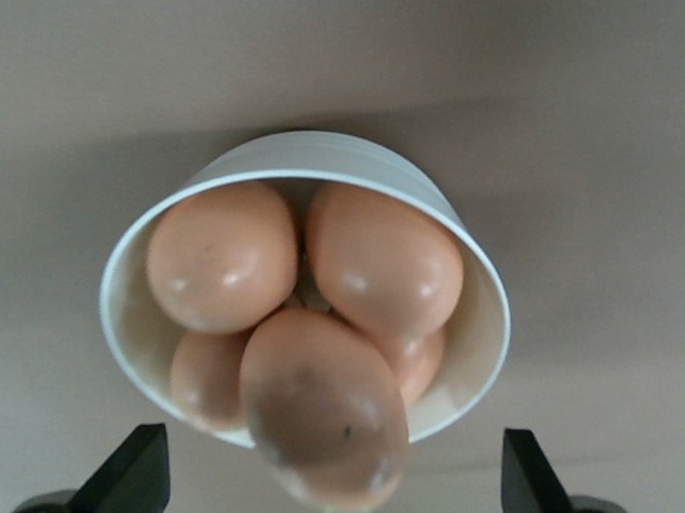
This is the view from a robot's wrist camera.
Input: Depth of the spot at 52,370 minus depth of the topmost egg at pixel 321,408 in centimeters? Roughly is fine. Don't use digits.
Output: Eleven centimetres
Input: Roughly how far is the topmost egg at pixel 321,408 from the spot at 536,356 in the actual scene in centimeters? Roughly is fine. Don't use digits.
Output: Thirteen centimetres
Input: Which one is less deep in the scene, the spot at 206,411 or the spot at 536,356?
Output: The spot at 206,411
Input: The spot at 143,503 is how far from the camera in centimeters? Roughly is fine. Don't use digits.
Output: Fourteen centimetres
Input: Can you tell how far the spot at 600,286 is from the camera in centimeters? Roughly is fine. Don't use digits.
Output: Twenty-one centimetres
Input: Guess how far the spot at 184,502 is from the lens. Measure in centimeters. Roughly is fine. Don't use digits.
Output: Thirty-two centimetres
